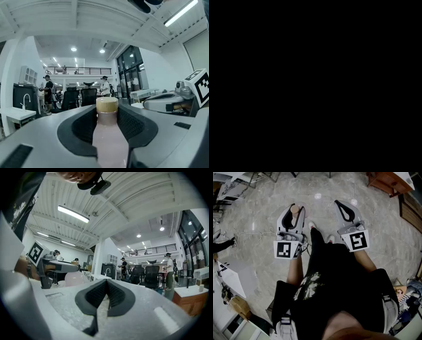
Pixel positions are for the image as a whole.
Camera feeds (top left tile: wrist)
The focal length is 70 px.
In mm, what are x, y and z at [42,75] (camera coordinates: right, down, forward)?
(-4436, -444, 3786)

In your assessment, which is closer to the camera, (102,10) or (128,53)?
(102,10)

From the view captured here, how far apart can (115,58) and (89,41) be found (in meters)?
3.842

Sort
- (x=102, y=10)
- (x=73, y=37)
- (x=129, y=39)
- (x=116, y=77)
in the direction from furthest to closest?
(x=116, y=77) > (x=73, y=37) > (x=129, y=39) > (x=102, y=10)

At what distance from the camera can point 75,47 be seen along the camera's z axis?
629.6cm

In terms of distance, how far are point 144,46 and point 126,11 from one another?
1.683 meters

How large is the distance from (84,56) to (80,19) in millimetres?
7300

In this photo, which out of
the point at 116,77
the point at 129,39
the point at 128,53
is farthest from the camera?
the point at 116,77

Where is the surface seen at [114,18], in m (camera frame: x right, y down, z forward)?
(0.286, -1.790, 1.335)

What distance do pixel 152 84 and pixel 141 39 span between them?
2741 mm

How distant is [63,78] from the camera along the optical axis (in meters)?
7.166

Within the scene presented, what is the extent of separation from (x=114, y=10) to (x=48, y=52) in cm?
880.6

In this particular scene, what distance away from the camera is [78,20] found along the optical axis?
126.1cm

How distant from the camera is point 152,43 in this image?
239.4 cm

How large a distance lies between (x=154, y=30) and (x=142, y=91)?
259.2 cm

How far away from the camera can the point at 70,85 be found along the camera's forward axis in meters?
8.043

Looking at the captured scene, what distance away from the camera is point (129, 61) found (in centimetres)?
608.2

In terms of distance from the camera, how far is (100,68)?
854.9 centimetres

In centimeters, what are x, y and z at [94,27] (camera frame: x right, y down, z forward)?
(-28.9, -160.8, 151.1)

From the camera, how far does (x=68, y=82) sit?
7.819 m

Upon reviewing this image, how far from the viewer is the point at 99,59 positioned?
891.1 centimetres

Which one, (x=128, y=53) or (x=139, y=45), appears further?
(x=128, y=53)

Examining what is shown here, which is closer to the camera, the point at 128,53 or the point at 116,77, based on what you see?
the point at 128,53
